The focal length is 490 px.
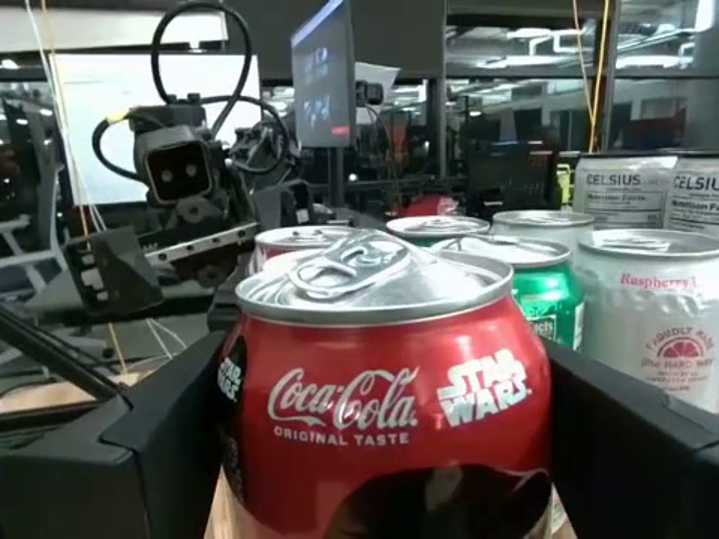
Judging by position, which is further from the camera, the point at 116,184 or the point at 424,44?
the point at 424,44

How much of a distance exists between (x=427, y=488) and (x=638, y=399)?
3.5 centimetres

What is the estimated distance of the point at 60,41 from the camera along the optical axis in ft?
9.62

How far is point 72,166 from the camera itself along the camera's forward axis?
109.28 inches

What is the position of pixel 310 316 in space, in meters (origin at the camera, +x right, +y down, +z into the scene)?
(-0.008, 0.007, 0.076)

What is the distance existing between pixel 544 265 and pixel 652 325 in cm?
4.9

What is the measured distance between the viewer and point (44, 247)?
2711mm

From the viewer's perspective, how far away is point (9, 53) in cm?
293.0

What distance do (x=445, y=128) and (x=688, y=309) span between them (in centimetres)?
360.5

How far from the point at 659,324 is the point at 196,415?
0.17m

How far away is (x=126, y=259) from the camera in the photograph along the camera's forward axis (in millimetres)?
312

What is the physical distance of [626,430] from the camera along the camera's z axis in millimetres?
72

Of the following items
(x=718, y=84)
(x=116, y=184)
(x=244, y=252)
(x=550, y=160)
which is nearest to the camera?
(x=244, y=252)

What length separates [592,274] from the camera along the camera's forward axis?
19.2cm

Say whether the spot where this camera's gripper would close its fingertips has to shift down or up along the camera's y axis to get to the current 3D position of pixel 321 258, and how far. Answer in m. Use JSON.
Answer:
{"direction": "up", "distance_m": 0.021}

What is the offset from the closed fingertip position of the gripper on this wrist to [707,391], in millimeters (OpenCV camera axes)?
(127, 28, 80)

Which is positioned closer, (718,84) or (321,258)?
(321,258)

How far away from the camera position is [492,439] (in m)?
0.07

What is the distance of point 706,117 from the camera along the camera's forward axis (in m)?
4.18

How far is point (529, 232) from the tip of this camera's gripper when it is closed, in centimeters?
16.7

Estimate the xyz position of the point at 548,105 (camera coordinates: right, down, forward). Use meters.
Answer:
(1.420, -1.232, 3.680)

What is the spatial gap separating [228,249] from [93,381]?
1.075ft

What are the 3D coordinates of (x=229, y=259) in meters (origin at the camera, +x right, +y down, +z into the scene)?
(-0.101, -0.008, 0.374)

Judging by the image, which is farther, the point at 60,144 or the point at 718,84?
the point at 718,84

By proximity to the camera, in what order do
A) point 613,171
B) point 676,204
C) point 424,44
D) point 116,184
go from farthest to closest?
1. point 424,44
2. point 116,184
3. point 613,171
4. point 676,204

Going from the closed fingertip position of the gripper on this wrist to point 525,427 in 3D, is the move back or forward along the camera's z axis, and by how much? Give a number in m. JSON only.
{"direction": "back", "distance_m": 0.032}

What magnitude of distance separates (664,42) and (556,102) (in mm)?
1113
